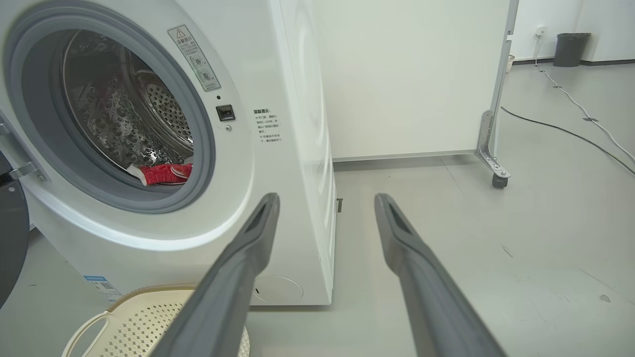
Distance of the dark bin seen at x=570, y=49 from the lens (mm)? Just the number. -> 1878
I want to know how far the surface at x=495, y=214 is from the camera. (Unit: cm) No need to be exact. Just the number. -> 73
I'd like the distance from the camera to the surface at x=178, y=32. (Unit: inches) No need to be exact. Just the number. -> 11
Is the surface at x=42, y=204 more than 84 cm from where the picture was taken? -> No
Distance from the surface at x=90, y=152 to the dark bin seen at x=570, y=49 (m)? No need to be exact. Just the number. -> 3.07
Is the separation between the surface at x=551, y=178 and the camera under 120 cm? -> Yes
